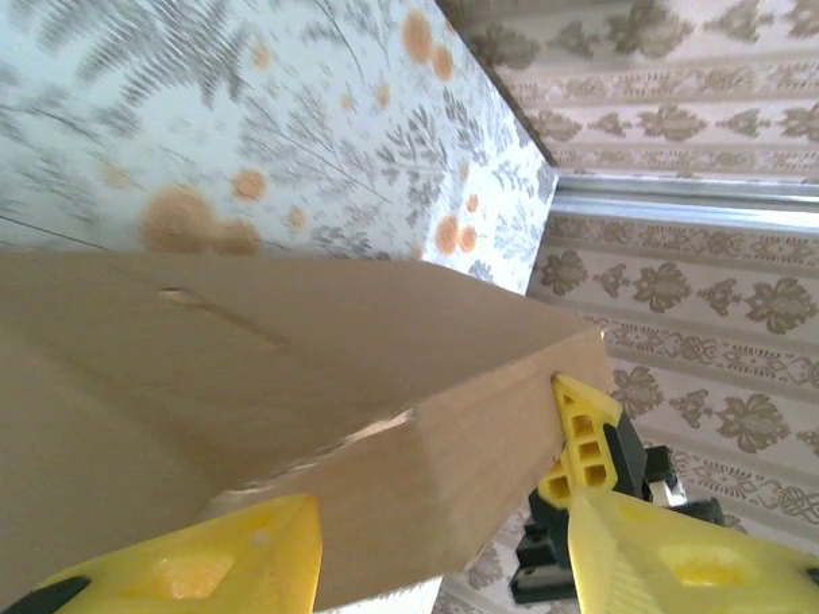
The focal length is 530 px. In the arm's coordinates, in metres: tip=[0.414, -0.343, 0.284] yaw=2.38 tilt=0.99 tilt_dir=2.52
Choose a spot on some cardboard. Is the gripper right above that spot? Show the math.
Cardboard: at (181, 390)
Where the gripper would land: (269, 441)
Gap right in the picture ≈ 0.001 m
Gap up in the picture ≈ 0.003 m
Picture right, in the arm's axes = (cos(yaw), sin(yaw)) = (cos(2.38), sin(2.38)) = (-0.724, 0.690)
Picture up, in the arm's axes = (-sin(yaw), cos(yaw)) = (-0.690, -0.724)
Move = gap right * picture right + gap up * picture up = 0.001 * (-0.724, 0.690) + 0.003 * (-0.690, -0.724) = (-0.003, -0.001) m
New position = tip + move = (0.414, -0.343) + (-0.003, -0.001) = (0.411, -0.344) m
Length of the move = sqrt((-0.003)^2 + (-0.001)^2) = 0.003 m
Lined up (within 0.02 m)? 0.003 < 0.02, so yes
